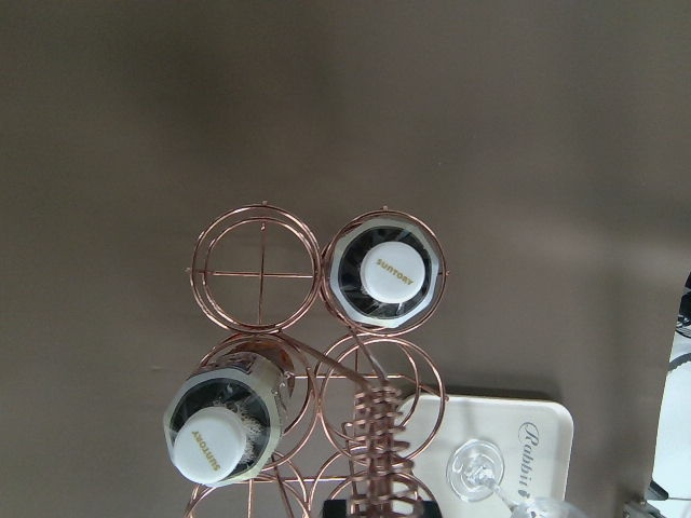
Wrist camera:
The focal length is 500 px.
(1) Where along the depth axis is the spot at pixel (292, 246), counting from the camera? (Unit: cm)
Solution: Along the camera's viewing axis, the spot at pixel (292, 246) is 50.6 centimetres out.
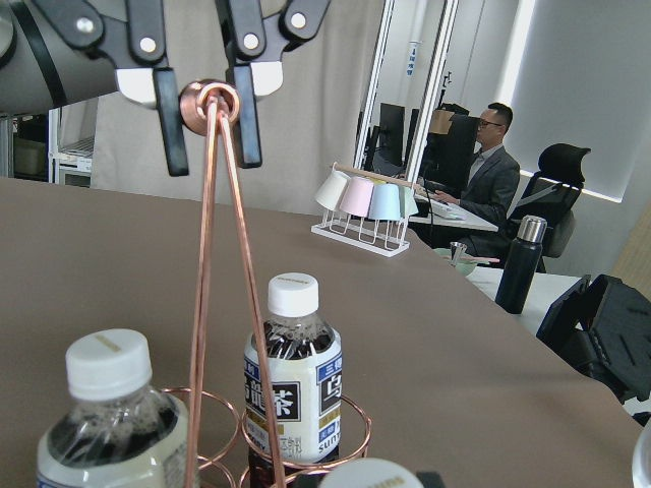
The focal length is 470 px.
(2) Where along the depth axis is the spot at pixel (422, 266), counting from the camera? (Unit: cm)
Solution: Along the camera's viewing axis, the spot at pixel (422, 266) is 108.7 centimetres out.
